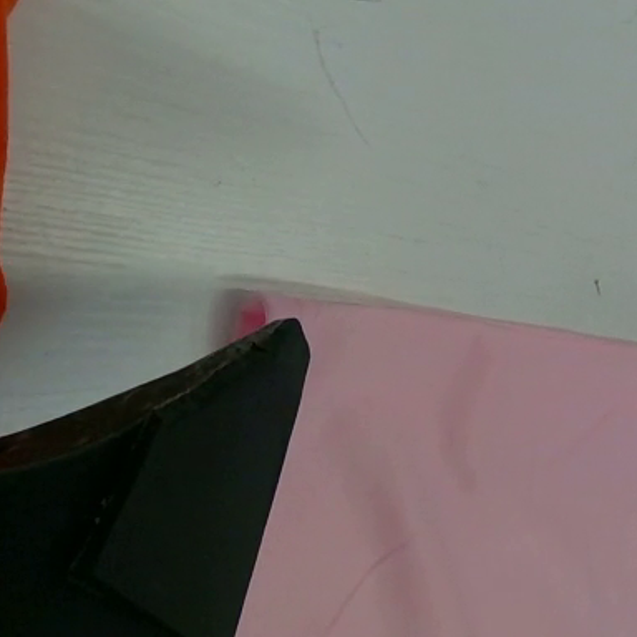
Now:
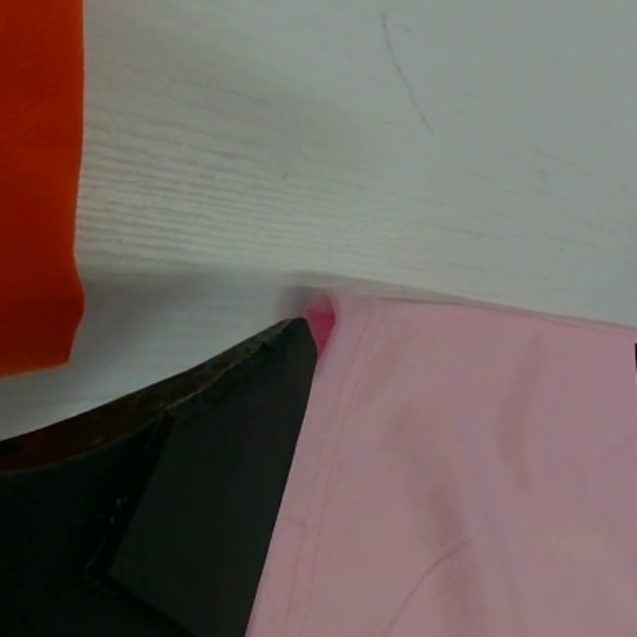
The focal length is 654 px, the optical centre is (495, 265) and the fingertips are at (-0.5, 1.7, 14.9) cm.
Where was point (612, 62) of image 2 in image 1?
[551, 78]
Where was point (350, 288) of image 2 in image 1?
[283, 291]
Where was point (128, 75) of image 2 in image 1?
[59, 88]
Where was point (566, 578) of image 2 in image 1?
[515, 577]
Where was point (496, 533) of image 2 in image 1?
[440, 532]
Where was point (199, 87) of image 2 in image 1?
[131, 98]
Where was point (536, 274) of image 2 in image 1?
[477, 280]
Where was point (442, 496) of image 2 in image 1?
[382, 496]
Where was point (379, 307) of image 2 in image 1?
[313, 309]
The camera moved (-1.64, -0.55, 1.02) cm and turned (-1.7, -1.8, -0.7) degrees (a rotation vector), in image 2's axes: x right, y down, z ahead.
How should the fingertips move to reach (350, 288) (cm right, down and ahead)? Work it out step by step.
Same point in image 1: (283, 291)
Lens distortion: small
Corrected for the turn = (283, 291) rotated by (1.7, 1.8, 0.7) degrees = (305, 269)
Shift in x = 305 − 350 = -45 px
Pixels from centre = 305 − 495 = -190 px
Depth = (focal length × move right − pixels from centre × move ahead) ÷ shift = (654 × (-1.64) − (-190) × 1.02) ÷ (-45) = (-1072.56 − (-193.8)) ÷ (-45) = -878.76 ÷ (-45) = 19.5 cm
Right of the camera = (x − centre x) × depth ÷ focal length = (350 − 495) × 19.5 ÷ 654 = -4.3 cm
Down from the camera = (y − centre y) × depth ÷ focal length = (288 − 265) × 19.5 ÷ 654 = 0.7 cm
Offset = (right, down, depth) − fingertips = (-4.3, 0.7, 19.5) − (-0.5, 1.7, 14.9) = (-3.8, -1.0, 4.6) cm
Between the fingers? no
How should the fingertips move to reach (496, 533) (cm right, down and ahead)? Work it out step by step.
Same point in image 1: (440, 532)
Lens distortion: small
Corrected for the turn = (440, 532) rotated by (1.7, 1.8, 0.7) degrees = (458, 509)
Shift in x = 458 − 496 = -38 px
Pixels from centre = 458 − 495 = -37 px
Depth = (focal length × move right − pixels from centre × move ahead) ÷ shift = (654 × (-1.64) − (-37) × 1.02) ÷ (-38) = (-1072.56 − (-37.74)) ÷ (-38) = -1034.82 ÷ (-38) = 27.2 cm
Right of the camera = (x − centre x) × depth ÷ focal length = (496 − 495) × 27.2 ÷ 654 = 0.0 cm
Down from the camera = (y − centre y) × depth ÷ focal length = (533 − 265) × 27.2 ÷ 654 = 11.1 cm
Offset = (right, down, depth) − fingertips = (0.0, 11.1, 27.2) − (-0.5, 1.7, 14.9) = (0.5, 9.4, 12.3) cm
Between the fingers? no
